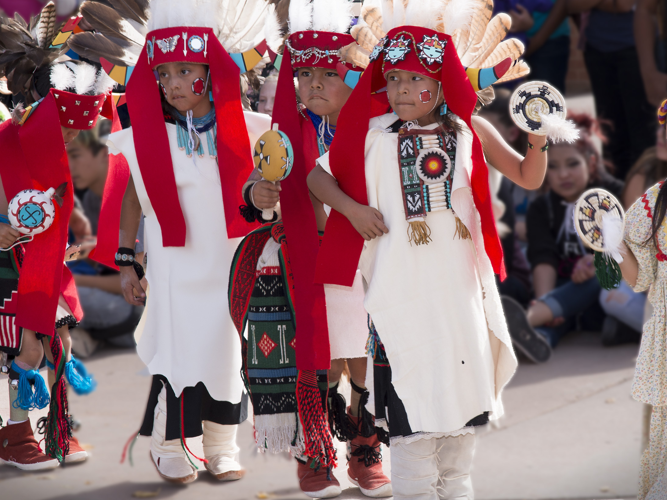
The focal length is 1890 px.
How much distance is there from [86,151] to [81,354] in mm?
1340

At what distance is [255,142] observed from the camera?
272 inches

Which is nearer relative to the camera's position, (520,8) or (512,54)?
(512,54)

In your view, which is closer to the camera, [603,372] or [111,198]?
[111,198]

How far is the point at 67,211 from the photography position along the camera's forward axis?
25.2 ft

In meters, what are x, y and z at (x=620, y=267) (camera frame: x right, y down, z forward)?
(0.91, 0.06, 6.01)

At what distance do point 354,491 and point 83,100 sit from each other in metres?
1.86

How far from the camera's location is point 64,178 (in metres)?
7.60

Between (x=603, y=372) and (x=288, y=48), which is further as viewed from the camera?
(x=603, y=372)

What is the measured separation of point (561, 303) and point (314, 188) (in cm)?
499

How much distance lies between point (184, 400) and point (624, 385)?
3.45 metres

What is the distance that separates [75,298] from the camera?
25.6ft

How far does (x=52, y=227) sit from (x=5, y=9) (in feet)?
16.2

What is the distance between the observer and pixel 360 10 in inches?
258

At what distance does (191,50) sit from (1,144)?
0.95 meters

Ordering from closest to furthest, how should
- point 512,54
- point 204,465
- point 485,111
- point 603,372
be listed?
point 512,54
point 204,465
point 603,372
point 485,111

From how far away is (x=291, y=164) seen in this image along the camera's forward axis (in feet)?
21.4

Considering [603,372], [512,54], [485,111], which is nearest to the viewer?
[512,54]

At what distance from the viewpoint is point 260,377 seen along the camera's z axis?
22.3ft

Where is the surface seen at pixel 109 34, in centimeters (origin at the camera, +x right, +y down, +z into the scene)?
(-87, -84, 736)

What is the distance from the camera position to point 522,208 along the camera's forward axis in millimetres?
12663

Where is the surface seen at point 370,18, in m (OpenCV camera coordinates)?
(0.12, -0.78, 6.37)

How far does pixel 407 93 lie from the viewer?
609 centimetres
